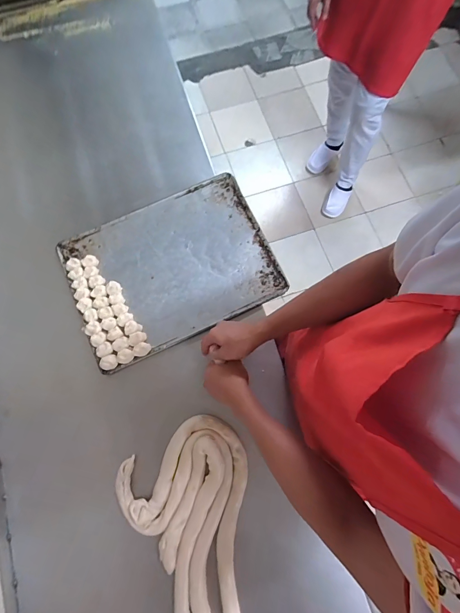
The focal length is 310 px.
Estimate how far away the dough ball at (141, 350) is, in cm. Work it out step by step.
Opposite edges: (132, 349), (151, 349)
True size ≈ 3.9 cm
Size in the image = 151 - 132 = 19 px
Depth = focal length × true size / size in the image = 310 × 3.9 / 19 = 63.6 cm
